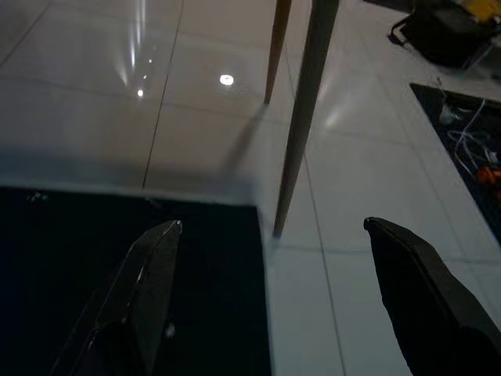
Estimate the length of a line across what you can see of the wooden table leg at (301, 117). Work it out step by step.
Actual size ≈ 4.2 cm
Edge pixels: (291, 116), (311, 119)
Apparent size = √((311 − 291)² + (119 − 116)²) = 20 px
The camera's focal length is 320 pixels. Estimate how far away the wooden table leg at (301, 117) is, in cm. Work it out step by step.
Distance from the camera = focal length × actual size / apparent size = 320 × 4.2 / 20 = 67.2 cm
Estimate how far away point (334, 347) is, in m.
0.796
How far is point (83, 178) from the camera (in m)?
0.905
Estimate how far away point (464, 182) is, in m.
1.312
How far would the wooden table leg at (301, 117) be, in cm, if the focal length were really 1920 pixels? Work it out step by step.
Distance from the camera = focal length × actual size / apparent size = 1920 × 4.2 / 20 = 403.2 cm
